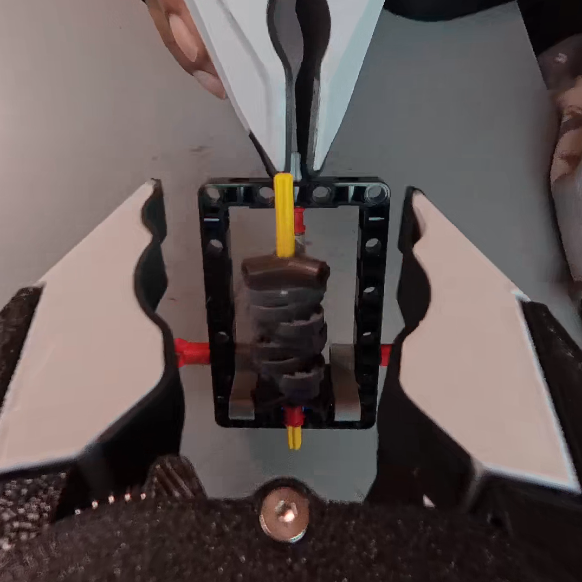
distance from the yellow axle near column 283, row 213 to pixel column 218, row 58?
a: 184 mm
b: 45 mm
c: 91 mm
d: 22 mm
b
What's the z-distance of the yellow axle near column 283, row 213 from the camera?
a: 181 mm
b: 286 mm
c: 114 mm
c
Could you figure out which of pixel column 178, row 246 and pixel column 375, row 130 is farther away?
a: pixel column 178, row 246
b: pixel column 375, row 130
b
For pixel column 249, row 517 and pixel column 302, row 362, which is farther from the camera?
a: pixel column 249, row 517
b: pixel column 302, row 362
b
